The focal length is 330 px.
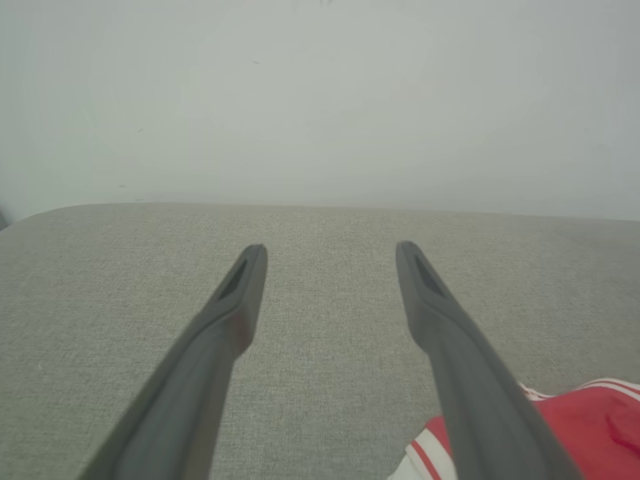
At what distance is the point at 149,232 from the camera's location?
0.392 meters

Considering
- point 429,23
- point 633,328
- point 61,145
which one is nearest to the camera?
point 633,328

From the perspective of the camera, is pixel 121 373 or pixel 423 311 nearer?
pixel 423 311

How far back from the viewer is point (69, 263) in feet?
1.120

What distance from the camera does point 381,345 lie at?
254mm

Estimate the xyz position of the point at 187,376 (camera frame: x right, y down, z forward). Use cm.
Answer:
(-2.5, 2.6, 6.5)

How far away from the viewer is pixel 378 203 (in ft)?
2.141

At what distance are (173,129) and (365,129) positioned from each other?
339 mm

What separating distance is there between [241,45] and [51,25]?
291 mm

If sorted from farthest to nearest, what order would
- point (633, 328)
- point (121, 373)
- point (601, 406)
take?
point (633, 328) > point (121, 373) > point (601, 406)

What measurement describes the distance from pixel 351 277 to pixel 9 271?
338 millimetres

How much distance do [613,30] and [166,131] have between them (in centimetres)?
77.5

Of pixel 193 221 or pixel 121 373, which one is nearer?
pixel 121 373

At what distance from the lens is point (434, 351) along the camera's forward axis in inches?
2.91

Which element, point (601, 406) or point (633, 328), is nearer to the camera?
point (601, 406)

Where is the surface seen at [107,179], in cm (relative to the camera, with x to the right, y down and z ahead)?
(-40.7, -11.8, 64.4)

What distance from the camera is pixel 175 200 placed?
66.5 centimetres

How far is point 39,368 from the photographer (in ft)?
0.789

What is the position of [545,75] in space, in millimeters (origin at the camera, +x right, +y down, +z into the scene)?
(384, -281, 509)

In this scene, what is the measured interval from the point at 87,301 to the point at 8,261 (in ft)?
0.451

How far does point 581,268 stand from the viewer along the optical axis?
339 mm

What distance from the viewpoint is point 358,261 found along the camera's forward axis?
342 millimetres

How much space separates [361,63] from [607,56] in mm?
421
